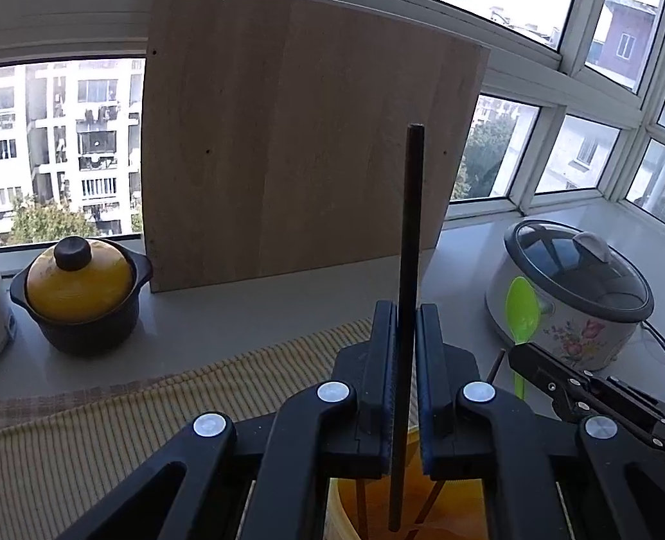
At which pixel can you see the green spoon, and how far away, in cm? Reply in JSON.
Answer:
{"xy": [523, 306], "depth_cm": 23.1}

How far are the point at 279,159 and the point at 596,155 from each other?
128.1 centimetres

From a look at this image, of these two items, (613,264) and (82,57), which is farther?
(613,264)

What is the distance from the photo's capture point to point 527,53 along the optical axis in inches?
28.13

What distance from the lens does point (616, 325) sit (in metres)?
0.43

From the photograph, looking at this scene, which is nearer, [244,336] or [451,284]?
[244,336]

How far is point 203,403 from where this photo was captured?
0.41 m

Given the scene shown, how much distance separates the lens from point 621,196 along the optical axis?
1.31 m

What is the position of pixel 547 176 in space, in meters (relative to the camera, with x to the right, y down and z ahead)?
(0.672, -0.285, 1.091)

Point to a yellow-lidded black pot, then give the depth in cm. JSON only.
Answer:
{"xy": [79, 296], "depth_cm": 37.3}

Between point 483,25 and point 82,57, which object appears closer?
point 82,57

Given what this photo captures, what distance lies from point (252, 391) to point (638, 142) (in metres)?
1.62

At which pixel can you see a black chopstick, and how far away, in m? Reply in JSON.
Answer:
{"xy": [410, 219], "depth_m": 0.109}

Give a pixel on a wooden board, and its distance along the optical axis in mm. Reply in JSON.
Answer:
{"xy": [299, 143], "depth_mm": 512}

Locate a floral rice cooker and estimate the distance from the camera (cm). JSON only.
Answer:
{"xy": [575, 303], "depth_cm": 43.6}

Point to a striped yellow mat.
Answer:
(79, 451)

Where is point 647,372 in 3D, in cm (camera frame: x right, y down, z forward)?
(55.9, 21.6, 53.9)

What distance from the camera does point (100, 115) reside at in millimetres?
443

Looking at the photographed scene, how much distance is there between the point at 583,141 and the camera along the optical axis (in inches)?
43.21

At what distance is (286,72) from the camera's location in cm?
44.5

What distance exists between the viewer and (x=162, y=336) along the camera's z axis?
475 mm

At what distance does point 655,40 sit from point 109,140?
1.68m

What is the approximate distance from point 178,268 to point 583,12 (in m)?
1.05
